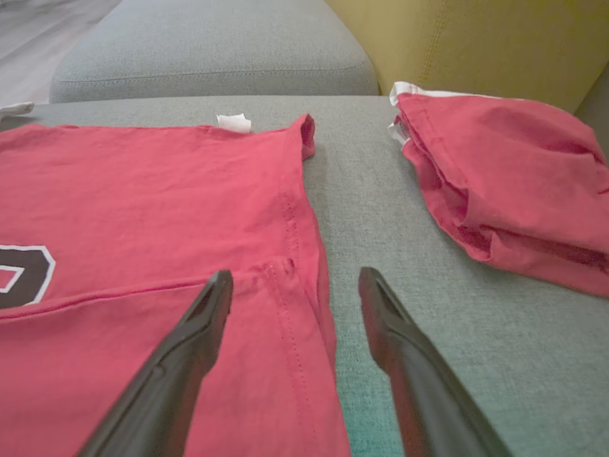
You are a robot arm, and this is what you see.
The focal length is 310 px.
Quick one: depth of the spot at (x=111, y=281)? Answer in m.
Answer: 0.153 m.
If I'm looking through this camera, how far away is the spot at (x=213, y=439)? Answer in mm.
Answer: 108 mm.
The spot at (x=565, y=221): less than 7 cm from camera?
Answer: No.
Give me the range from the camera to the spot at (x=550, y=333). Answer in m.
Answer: 0.155 m.
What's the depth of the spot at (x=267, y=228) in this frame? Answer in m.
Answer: 0.178 m.
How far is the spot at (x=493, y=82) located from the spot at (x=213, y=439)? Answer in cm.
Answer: 56.6 cm.
